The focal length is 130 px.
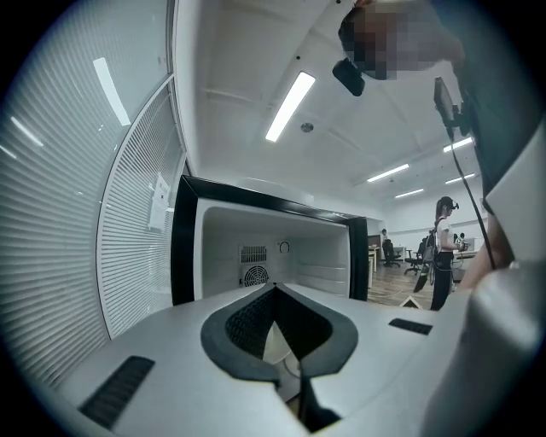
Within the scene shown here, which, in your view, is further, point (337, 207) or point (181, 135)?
point (337, 207)

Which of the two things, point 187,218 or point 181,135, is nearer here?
point 187,218

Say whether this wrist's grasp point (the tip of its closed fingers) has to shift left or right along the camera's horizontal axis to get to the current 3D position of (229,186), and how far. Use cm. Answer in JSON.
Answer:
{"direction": "left", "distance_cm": 6.0}

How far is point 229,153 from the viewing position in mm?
2903

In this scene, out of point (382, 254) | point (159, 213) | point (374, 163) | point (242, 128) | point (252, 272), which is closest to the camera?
point (252, 272)

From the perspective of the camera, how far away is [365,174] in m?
3.746

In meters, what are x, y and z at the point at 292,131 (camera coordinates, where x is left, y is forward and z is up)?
(-0.431, 2.516, 1.978)

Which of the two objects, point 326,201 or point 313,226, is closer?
point 313,226

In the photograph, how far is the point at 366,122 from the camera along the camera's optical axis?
6.705 ft

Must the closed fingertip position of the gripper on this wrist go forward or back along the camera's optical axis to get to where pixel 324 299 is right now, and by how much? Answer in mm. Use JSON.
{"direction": "back", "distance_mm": 33}

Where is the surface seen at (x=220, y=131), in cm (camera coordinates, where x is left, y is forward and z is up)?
(112.2, 235.2, 192.4)

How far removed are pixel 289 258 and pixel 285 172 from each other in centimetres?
336.9

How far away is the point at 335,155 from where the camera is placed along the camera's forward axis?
3.131 metres

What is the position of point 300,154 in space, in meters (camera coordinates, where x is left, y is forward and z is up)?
(-0.742, 3.167, 1.755)

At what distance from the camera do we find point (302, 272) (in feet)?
1.468

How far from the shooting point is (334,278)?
351 millimetres

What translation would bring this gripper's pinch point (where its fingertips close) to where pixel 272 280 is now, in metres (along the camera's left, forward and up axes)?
(0.008, 0.301, -0.146)

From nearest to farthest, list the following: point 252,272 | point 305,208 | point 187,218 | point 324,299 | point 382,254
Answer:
point 324,299, point 187,218, point 305,208, point 252,272, point 382,254

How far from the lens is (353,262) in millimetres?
331

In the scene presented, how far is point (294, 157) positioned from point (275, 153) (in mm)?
532

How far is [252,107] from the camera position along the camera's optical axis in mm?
1925

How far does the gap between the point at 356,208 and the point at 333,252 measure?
498.6cm

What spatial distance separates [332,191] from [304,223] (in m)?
4.425

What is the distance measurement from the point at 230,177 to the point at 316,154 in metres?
2.309

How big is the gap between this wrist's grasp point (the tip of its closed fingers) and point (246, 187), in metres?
0.188

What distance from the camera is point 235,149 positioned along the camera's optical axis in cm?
290.2

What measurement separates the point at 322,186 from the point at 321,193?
0.229m
